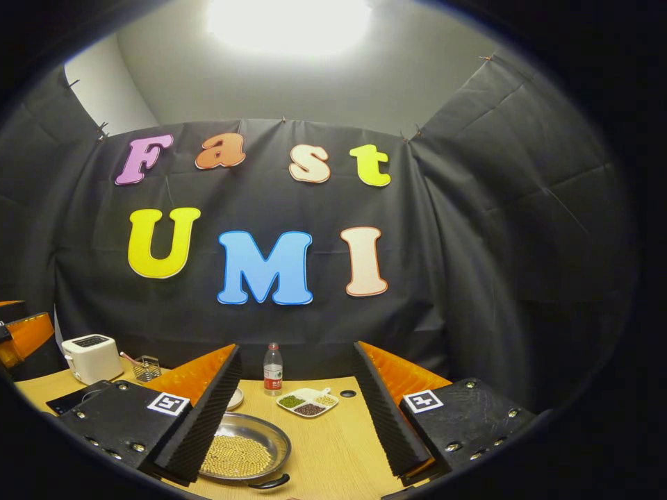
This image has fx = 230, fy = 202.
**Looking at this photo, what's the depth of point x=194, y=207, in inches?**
29.4 in

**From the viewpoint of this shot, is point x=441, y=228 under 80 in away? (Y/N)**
Y

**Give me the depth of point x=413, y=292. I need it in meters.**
0.830 m

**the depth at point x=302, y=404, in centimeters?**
50.7 cm

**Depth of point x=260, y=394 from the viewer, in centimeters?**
56.1 cm

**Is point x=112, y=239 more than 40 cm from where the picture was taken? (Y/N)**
Y

